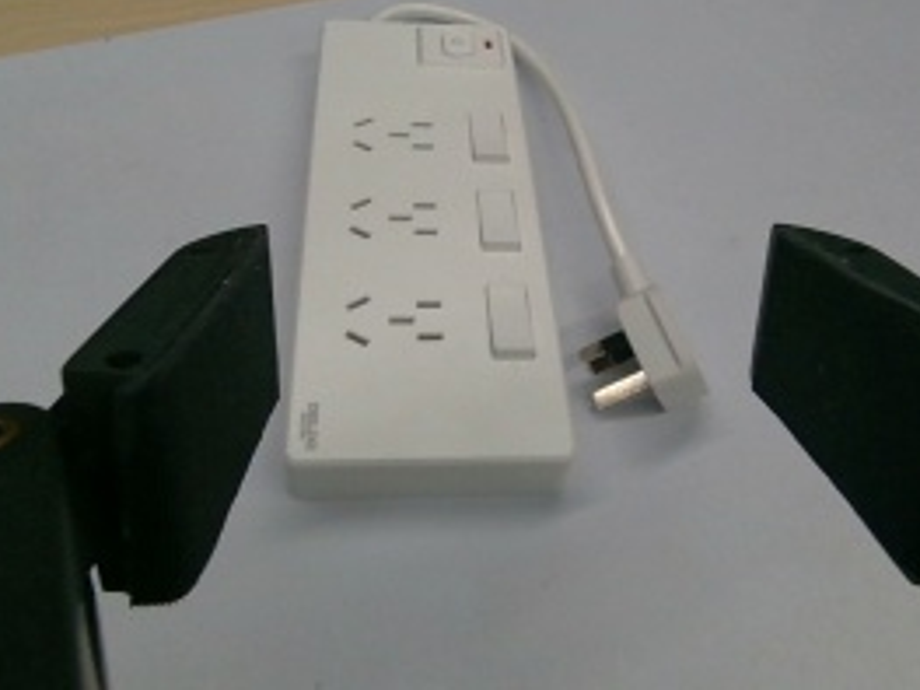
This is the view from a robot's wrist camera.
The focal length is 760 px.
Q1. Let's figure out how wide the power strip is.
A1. 8.2 centimeters

